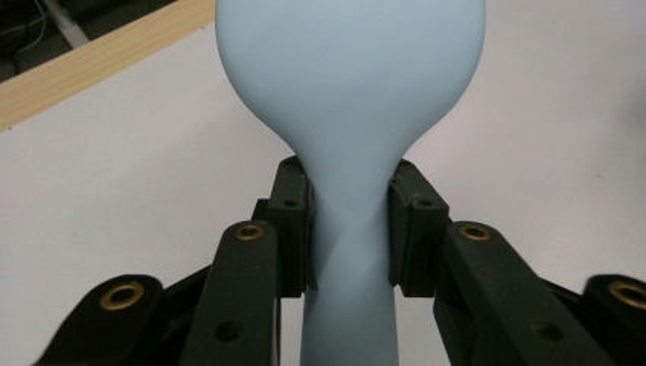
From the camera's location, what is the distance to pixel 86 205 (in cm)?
25.0

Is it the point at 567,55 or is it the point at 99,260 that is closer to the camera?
the point at 99,260

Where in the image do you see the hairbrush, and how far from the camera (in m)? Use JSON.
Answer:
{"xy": [351, 115], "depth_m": 0.081}

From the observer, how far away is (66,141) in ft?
0.918

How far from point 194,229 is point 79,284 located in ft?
0.262

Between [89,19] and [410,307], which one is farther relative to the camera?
[89,19]

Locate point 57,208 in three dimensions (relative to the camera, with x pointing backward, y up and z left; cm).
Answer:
(-24.8, -1.9, 20.1)

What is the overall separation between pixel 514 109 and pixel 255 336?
0.322 metres

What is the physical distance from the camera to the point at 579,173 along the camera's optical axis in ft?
0.862

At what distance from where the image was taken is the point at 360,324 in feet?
0.284

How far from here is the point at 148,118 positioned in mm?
293

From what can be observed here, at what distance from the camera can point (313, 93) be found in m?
0.079

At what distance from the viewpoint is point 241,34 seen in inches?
3.07

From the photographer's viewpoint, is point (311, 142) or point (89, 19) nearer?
point (311, 142)

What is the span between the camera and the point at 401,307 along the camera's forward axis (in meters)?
0.212

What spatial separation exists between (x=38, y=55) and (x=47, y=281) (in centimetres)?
154.1

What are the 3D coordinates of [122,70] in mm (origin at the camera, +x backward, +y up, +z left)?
(-324, 111, 198)

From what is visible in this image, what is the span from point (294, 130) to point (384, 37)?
0.032 metres
